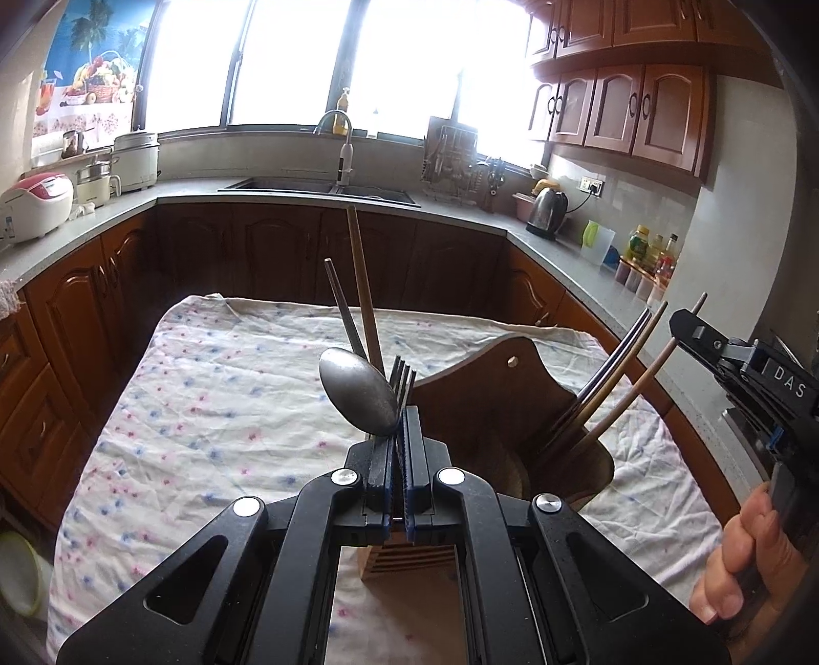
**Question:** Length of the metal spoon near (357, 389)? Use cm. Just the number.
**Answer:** 3.7

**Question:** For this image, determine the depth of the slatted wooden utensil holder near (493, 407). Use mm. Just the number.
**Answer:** 172

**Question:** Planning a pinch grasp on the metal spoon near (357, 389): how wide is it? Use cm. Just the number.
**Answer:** 1.9

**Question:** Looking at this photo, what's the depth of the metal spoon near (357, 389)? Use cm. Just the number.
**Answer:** 10.1

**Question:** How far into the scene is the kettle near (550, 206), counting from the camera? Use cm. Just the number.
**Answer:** 115.4

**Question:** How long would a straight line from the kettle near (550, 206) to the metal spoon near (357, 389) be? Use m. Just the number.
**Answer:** 1.379

